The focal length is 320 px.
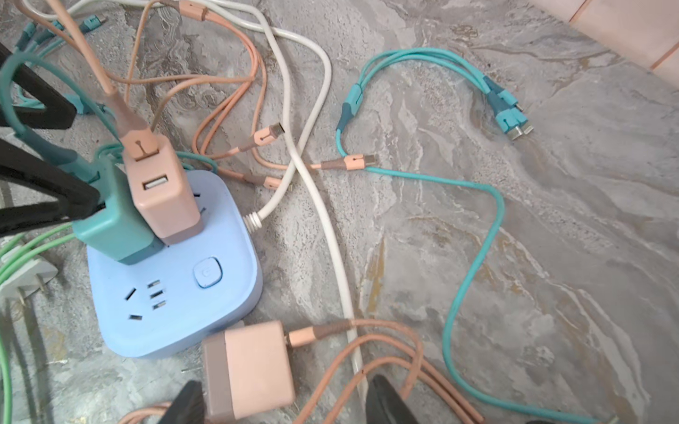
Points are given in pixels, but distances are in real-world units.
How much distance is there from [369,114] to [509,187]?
0.373 ft

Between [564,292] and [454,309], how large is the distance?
69mm

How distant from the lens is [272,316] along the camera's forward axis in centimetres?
19.8

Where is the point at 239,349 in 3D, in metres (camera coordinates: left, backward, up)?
(0.054, -0.162, -0.069)

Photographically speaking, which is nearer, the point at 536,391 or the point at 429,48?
the point at 536,391

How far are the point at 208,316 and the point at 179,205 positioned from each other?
59mm

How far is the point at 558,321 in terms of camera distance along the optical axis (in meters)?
0.216

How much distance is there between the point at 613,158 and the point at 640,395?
5.79 inches

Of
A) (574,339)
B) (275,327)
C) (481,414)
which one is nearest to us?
(275,327)

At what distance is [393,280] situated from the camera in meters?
0.216

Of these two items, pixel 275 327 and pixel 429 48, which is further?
pixel 429 48

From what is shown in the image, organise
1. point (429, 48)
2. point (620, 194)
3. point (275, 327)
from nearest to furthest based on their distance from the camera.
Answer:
1. point (275, 327)
2. point (620, 194)
3. point (429, 48)

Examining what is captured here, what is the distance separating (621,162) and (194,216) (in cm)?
29.6

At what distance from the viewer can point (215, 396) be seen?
0.153 metres

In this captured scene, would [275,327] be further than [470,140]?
No

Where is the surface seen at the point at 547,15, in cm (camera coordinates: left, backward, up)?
(-18.3, -33.3, 16.7)

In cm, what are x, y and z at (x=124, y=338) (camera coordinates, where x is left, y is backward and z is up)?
(11.7, -15.3, -6.5)

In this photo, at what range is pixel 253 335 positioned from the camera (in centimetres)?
16.5

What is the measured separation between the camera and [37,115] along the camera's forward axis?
0.155 metres

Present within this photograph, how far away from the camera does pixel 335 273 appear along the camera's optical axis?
8.35 inches

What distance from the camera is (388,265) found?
0.220 m

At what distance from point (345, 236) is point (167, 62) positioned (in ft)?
0.769

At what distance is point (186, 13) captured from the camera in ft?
0.813
